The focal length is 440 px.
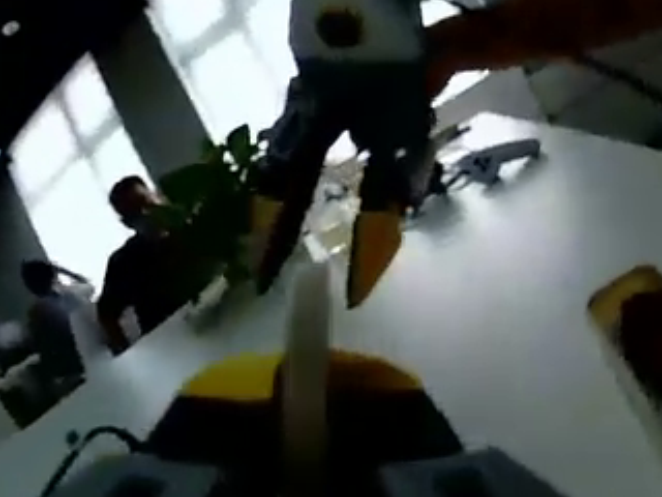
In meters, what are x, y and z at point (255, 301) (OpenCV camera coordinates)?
(-0.159, 0.115, 0.916)

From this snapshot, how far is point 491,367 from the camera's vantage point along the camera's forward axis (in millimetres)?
275

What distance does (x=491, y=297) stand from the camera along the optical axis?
366mm

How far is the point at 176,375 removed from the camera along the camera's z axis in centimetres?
65.6

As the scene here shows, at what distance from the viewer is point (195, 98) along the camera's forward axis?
275.0 cm

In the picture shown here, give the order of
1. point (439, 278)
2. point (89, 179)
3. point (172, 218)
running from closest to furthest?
point (439, 278)
point (172, 218)
point (89, 179)

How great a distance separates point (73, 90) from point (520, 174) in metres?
3.571

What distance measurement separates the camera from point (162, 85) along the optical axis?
2775mm

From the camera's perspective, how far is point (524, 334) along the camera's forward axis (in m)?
0.285

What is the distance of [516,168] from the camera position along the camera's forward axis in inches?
27.56

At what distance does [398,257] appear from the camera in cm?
64.8

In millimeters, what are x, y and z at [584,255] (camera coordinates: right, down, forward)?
(210, 16, 318)

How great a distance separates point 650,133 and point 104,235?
13.401 feet

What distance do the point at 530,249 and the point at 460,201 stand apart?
34.9 cm

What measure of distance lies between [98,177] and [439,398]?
11.651 ft

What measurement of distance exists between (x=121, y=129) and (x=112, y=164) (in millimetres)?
299

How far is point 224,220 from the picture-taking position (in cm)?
97.0

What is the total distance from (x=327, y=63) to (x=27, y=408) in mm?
3192

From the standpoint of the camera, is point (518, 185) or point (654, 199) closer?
point (654, 199)

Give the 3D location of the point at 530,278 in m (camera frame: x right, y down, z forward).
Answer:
(0.172, 0.032, 0.349)

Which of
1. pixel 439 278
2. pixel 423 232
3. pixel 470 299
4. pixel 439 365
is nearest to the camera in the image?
pixel 439 365

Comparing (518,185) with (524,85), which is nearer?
(518,185)
